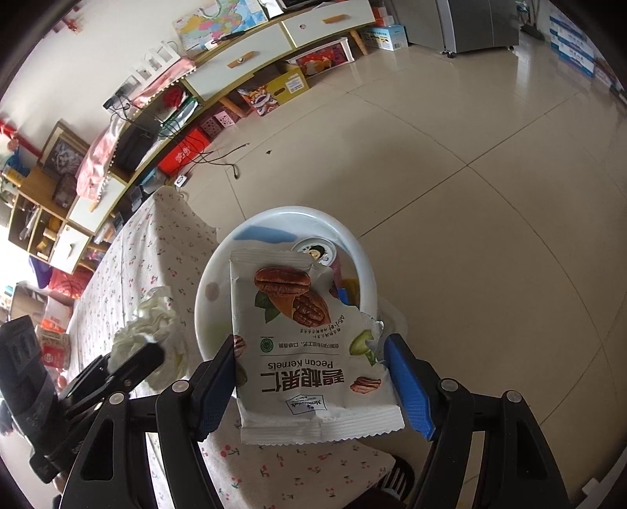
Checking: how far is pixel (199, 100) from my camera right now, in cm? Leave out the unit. 74.1
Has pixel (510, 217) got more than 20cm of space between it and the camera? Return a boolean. true
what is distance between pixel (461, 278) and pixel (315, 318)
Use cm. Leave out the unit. 43.0
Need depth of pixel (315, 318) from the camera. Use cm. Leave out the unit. 10.9
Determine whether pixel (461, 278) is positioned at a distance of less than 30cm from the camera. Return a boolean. false
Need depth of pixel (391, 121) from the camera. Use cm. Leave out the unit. 62.5
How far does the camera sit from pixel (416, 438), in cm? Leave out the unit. 35.1
